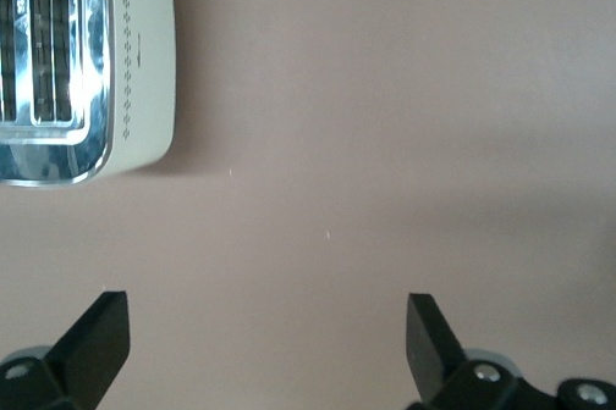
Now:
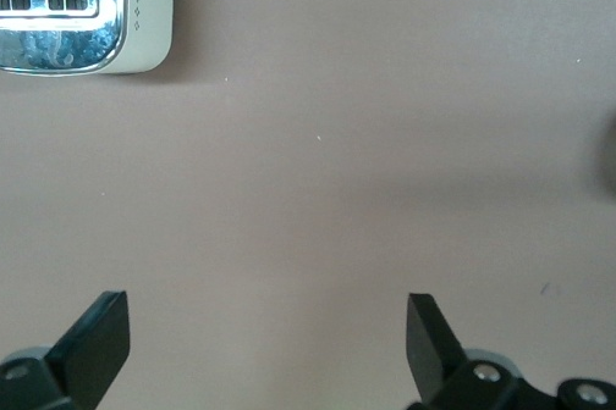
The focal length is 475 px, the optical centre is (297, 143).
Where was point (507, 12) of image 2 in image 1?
[535, 99]
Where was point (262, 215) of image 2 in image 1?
[268, 315]
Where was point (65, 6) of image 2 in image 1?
[55, 115]
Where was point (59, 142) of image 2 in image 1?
[62, 232]
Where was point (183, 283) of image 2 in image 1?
[186, 385]
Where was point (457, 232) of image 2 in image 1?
[486, 340]
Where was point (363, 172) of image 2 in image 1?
[378, 272]
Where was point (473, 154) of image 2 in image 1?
[501, 254]
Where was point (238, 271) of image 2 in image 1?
[244, 374]
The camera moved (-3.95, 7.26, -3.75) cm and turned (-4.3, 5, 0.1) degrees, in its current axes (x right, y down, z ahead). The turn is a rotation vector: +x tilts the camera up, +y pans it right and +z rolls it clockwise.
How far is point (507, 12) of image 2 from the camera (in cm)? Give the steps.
In image 1: (535, 99)
Lens distortion: small
Corrected for the turn = (535, 99) rotated by (4.3, -5, -0.1) degrees = (487, 65)
Shift in y = 65 − 12 = 53 px
Pixels from centre = 65 − 143 = -78 px
Depth = (focal length × move down − pixels from centre × move ahead) ÷ shift = (475 × 7.26 − (-78) × (-3.75)) ÷ 53 = (3448.5 − 292.5) ÷ 53 = 3156 ÷ 53 = 59.5 cm
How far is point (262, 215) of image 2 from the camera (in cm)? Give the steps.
In image 1: (268, 315)
Lens distortion: small
Corrected for the turn = (268, 315) rotated by (4.3, -5, -0.1) degrees = (228, 277)
Shift in y = 277 − 215 = 62 px
Pixels from centre = 277 − 143 = 134 px
Depth = (focal length × move down − pixels from centre × move ahead) ÷ shift = (475 × 7.26 − 134 × (-3.75)) ÷ 62 = (3448.5 − (-502.5)) ÷ 62 = 3951 ÷ 62 = 63.7 cm
